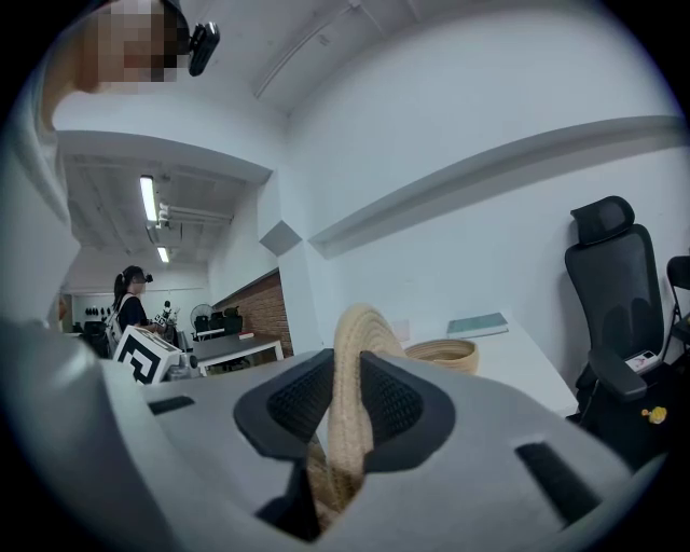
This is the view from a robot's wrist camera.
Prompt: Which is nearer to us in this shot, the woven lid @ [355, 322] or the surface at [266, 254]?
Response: The woven lid @ [355, 322]

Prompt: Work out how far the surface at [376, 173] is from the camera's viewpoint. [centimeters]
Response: 79.7 cm

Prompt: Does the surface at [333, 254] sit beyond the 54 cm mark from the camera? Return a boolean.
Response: True

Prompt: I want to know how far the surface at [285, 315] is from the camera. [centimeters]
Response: 171.6 cm

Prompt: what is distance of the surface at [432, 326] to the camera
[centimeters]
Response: 77.5 cm

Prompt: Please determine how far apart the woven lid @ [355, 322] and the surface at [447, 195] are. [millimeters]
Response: 896 mm

